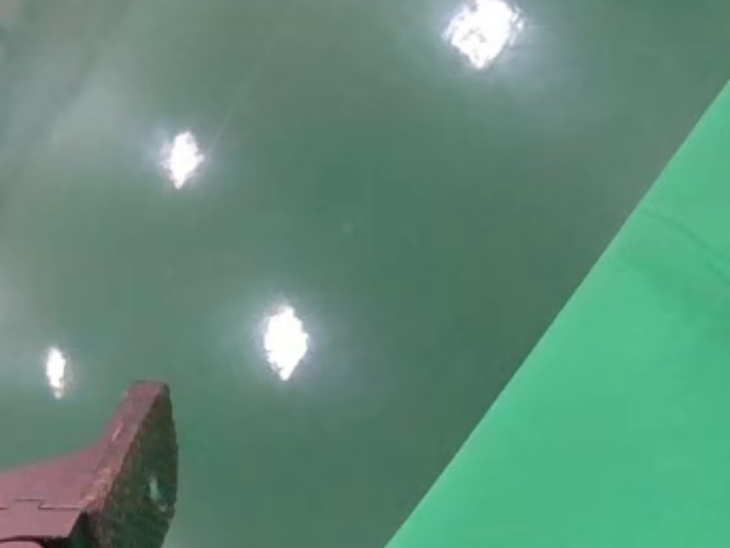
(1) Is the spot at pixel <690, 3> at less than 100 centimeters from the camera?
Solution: Yep.
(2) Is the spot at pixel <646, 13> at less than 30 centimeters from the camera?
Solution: Nope.
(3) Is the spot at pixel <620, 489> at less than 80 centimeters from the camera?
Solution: Yep.
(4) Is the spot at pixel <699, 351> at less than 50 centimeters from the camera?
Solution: Yep.
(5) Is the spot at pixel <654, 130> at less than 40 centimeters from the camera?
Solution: Nope.
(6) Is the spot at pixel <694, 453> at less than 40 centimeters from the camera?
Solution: Yep.
